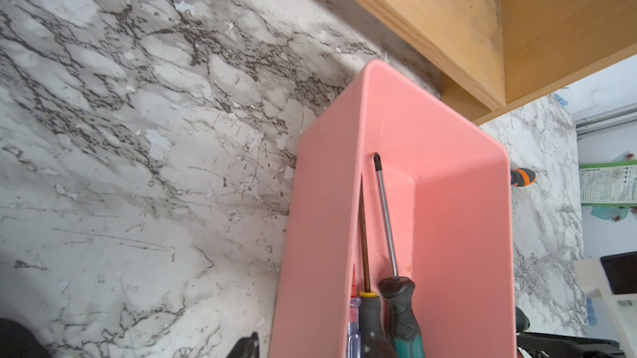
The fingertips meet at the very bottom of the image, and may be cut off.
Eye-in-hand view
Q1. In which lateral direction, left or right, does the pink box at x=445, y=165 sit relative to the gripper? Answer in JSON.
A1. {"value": "right"}

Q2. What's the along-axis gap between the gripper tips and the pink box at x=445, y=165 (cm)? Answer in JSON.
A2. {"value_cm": 15.5}

